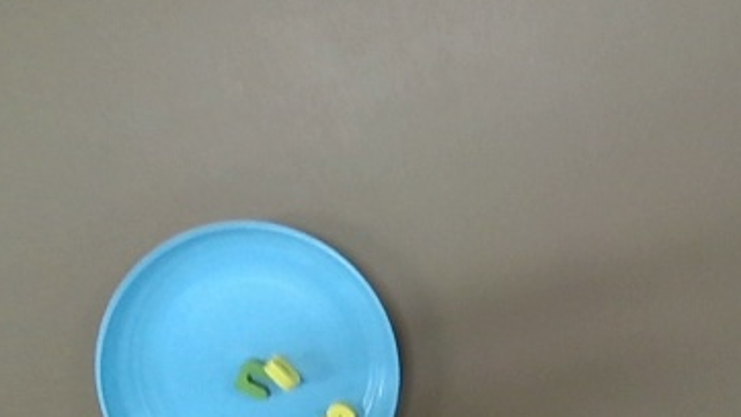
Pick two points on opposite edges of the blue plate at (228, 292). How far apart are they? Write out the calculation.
True span ≈ 19.7 cm
Opposite edges: (97, 371), (399, 371)
Span in the image = 399 − 97 = 302 px
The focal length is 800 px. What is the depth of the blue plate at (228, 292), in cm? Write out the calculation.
Distance = focal length × true span / span in the image = 800 × 19.7 / 302 = 52.2 cm
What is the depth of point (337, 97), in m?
0.525
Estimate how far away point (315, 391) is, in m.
0.530
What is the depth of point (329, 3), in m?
0.521
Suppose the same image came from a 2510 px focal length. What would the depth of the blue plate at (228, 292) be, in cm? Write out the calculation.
Distance = focal length × true span / span in the image = 2510 × 19.7 / 302 = 163.7 cm
